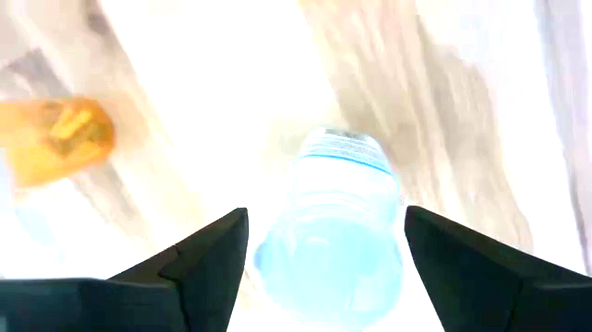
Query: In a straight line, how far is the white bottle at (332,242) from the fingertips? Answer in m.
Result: 0.036 m
